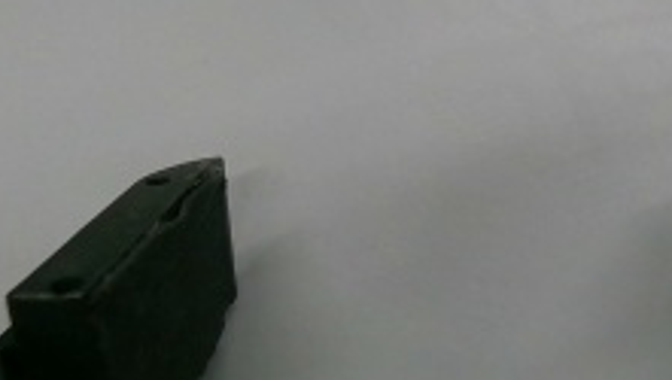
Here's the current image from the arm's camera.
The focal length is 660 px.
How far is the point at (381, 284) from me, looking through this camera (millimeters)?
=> 111 millimeters
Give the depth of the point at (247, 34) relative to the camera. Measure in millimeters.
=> 137 millimeters
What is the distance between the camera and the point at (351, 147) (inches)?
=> 4.9 inches
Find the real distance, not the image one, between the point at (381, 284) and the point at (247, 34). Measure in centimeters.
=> 6.0 centimeters
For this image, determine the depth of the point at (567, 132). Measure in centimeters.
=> 11.9 centimeters
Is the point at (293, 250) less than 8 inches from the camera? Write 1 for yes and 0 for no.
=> 1
